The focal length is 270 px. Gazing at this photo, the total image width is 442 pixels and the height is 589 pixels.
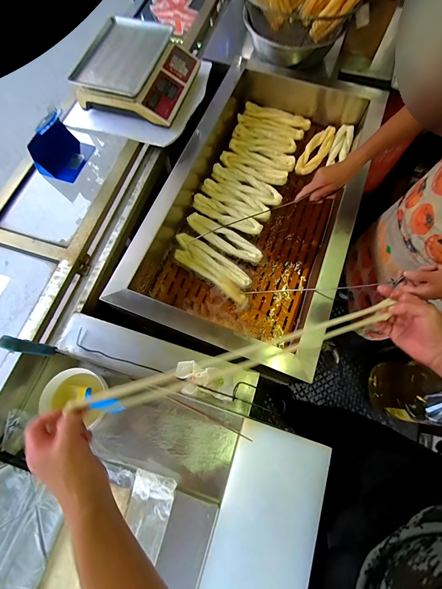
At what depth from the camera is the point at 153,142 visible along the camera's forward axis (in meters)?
0.860

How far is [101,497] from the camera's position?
1.062 feet

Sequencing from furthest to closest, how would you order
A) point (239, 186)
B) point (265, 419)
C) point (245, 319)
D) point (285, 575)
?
point (265, 419) > point (239, 186) > point (245, 319) > point (285, 575)

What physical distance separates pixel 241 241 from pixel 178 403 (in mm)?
519

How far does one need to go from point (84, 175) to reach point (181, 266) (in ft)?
1.755

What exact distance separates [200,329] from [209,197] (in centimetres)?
48.4

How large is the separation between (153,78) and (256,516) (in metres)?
1.182

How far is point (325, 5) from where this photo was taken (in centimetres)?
87.8

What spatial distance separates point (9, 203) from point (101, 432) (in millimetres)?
770

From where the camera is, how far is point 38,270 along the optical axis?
74.7 centimetres

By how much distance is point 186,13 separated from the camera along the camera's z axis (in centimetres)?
132.1

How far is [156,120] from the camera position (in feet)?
2.746

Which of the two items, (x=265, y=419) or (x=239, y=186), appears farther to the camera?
(x=265, y=419)

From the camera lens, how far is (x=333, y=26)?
0.806 m

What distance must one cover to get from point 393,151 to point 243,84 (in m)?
0.761

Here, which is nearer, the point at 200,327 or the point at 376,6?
the point at 200,327

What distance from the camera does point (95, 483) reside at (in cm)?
32.8

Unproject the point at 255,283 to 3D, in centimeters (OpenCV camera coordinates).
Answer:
(10.8, -3.4, 83.2)

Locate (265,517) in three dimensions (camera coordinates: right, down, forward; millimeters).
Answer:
(85, 429, 512)

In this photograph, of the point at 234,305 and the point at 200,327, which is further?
the point at 234,305

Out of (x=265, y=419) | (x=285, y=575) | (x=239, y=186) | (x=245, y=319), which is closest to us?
(x=285, y=575)

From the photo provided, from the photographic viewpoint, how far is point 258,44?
937 mm

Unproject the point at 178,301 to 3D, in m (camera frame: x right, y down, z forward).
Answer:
(-0.130, 0.021, 0.817)
